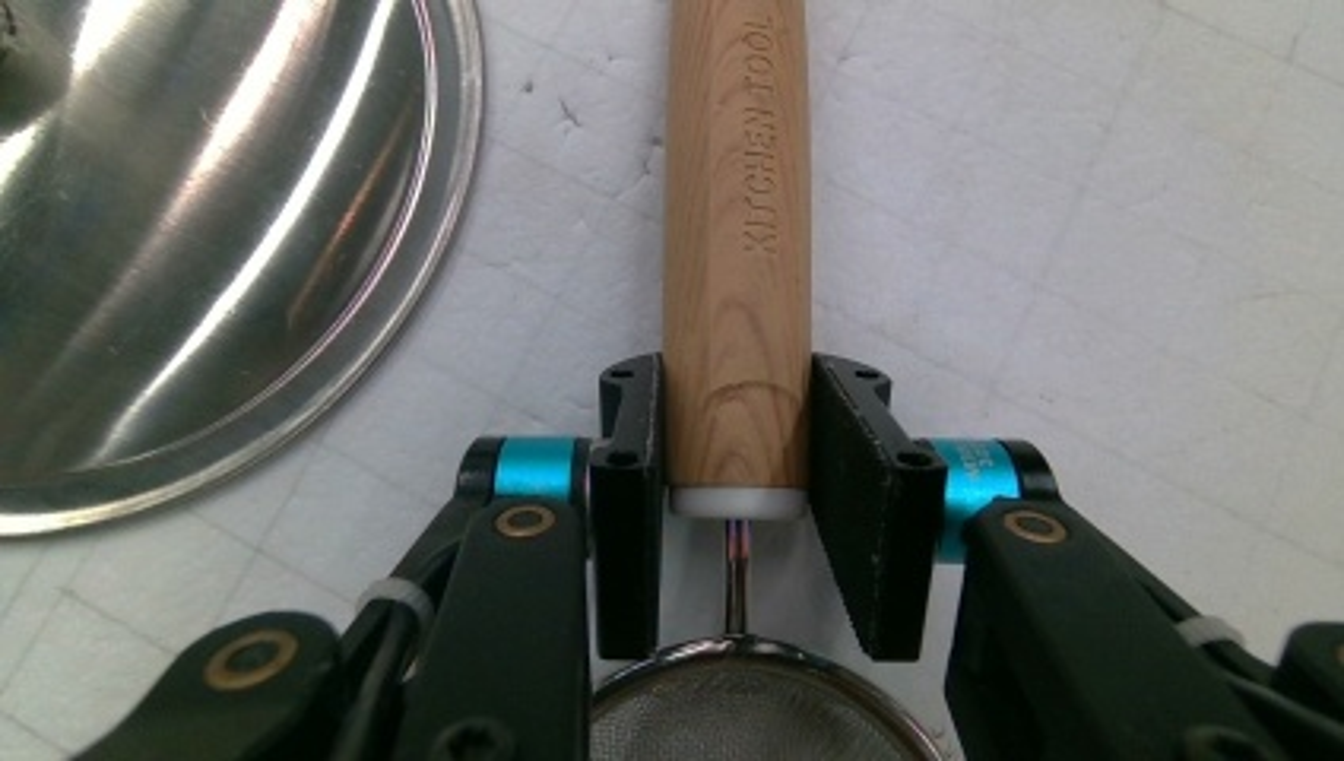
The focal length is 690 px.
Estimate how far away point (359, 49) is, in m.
0.12
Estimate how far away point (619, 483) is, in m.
0.07
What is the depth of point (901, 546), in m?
0.07
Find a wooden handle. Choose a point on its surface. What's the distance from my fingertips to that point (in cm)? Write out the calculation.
Where the fingertips would meet: at (731, 426), depth ≈ 11.4 cm
Wooden handle: at (740, 191), depth ≈ 9.0 cm
Forward = object depth − fingertip depth = 9.0 − 11.4 = -2.4 cm
Right of the fingertips ≈ -0.1 cm
Down from the fingertips ≈ -3.2 cm
Total distance = √(forward² + right² + down²) = √((-2.4)² + (-0.1)² + (-3.2)²) = 4.0 cm
